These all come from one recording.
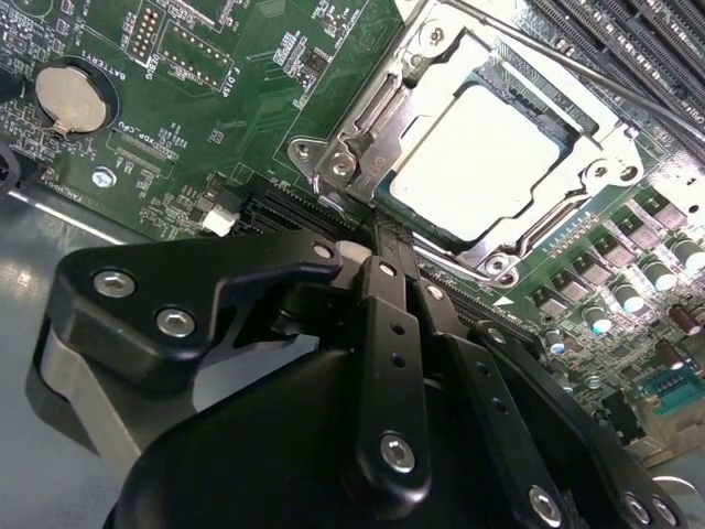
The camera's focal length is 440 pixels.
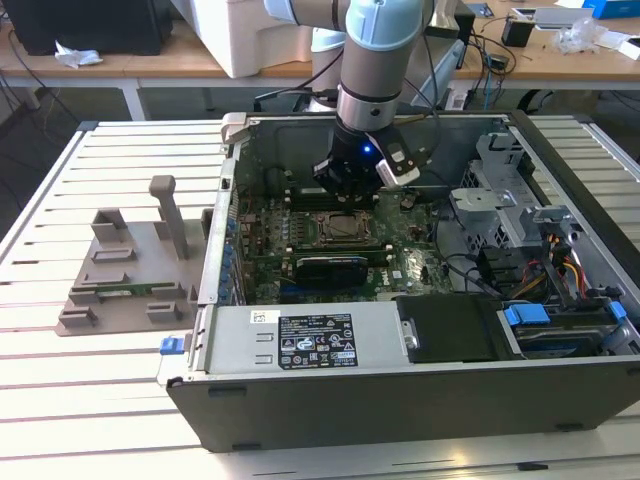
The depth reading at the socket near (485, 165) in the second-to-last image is 139 mm.
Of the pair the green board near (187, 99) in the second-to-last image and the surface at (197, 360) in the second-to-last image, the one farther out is the green board near (187, 99) in the second-to-last image.
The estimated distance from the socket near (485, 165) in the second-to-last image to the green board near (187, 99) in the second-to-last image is 96 mm.
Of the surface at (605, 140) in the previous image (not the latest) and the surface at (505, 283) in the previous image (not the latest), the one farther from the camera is the surface at (505, 283) in the previous image (not the latest).
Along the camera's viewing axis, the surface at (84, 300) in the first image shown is 67 mm out.
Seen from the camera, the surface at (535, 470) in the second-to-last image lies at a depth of 72 mm.
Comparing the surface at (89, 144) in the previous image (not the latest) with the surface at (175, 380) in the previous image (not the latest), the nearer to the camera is the surface at (175, 380) in the previous image (not the latest).
